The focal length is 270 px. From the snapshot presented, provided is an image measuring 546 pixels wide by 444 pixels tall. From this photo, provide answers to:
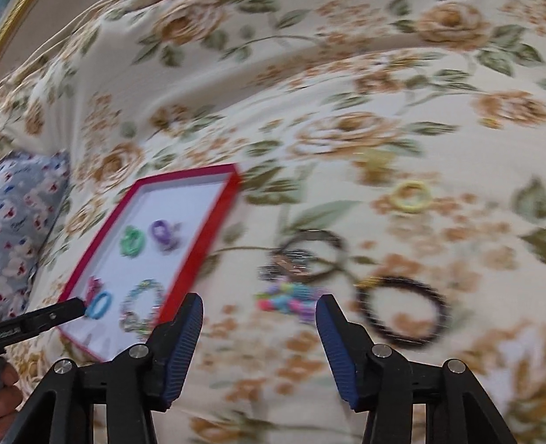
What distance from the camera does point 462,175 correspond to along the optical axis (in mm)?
221

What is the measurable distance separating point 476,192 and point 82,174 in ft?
2.774

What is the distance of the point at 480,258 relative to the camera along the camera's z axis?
16.3 centimetres

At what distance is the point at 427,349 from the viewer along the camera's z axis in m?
0.138

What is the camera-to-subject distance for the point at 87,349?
226 millimetres

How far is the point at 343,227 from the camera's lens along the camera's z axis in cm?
24.6

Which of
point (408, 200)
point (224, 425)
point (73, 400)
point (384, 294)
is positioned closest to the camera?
point (73, 400)

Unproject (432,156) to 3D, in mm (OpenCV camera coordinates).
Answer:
(175, -72, 253)

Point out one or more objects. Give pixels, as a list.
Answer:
- blue patterned pillow (18,227)
- yellow hair tie (411,196)
- black beaded bracelet (402,310)

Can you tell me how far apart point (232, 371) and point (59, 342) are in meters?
0.313

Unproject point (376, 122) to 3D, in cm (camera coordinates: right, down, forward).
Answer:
(14.1, -13.4, 33.0)

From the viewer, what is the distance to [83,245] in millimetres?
456

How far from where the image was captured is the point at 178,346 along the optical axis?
0.081 meters

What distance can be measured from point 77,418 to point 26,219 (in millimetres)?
762

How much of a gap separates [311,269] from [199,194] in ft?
0.722

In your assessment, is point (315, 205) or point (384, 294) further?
point (315, 205)

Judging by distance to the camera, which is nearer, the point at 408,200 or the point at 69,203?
the point at 408,200

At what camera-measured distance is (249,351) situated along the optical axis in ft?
0.628
